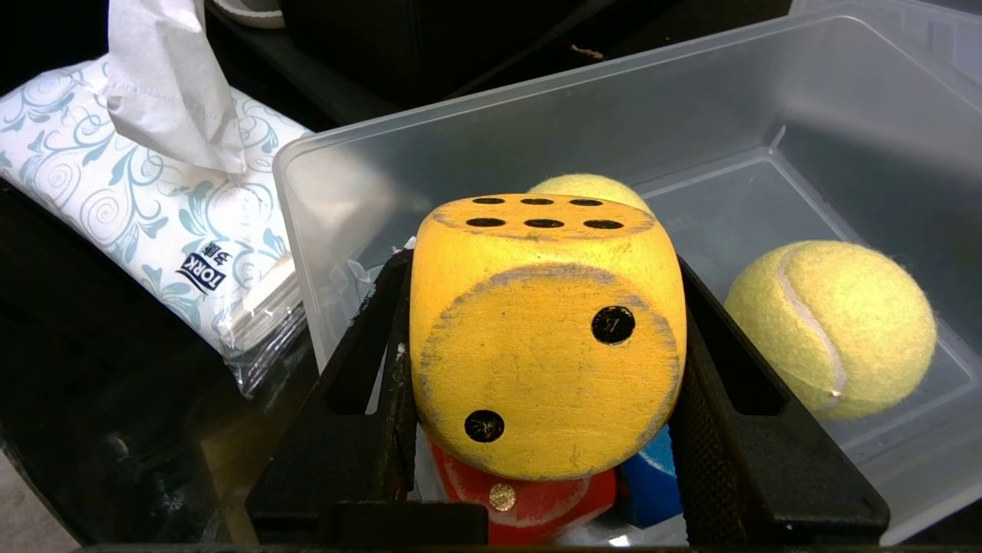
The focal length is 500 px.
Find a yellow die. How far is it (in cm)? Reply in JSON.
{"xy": [547, 302], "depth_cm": 8.4}
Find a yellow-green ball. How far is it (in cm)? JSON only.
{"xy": [826, 304], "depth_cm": 14.9}
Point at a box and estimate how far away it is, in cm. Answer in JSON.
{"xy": [789, 127], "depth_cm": 23.3}
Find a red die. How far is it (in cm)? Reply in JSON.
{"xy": [533, 508], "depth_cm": 13.3}
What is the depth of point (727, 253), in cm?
23.7
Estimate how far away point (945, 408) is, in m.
0.196
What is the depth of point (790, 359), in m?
0.151
